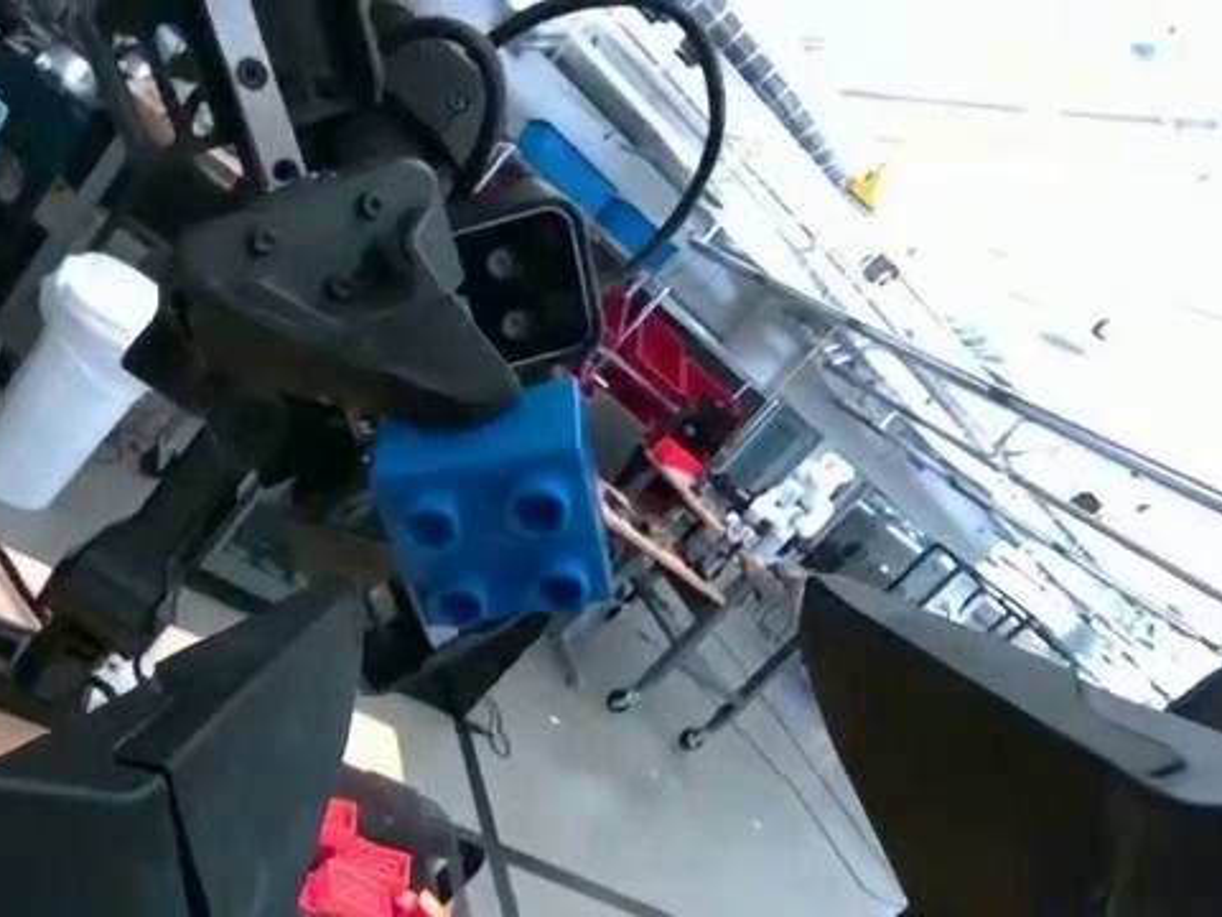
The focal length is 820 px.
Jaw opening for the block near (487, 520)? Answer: Approx. 3.3 cm.
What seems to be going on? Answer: Robot grippers handling a toy brick
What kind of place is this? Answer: A robotics lab or workshop
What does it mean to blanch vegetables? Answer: Boil briefly, then cool in ice water
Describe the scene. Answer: A black robot gripper holds a blue toy brick with round studs, while the dark jaws of another gripper are open in the foreground. Behind them is a tilted view of a bright room with a grey floor, wheeled stands and assorted equipment. Some red pieces sit in a dark container near the bottom, and a white bin-like object is on the left.
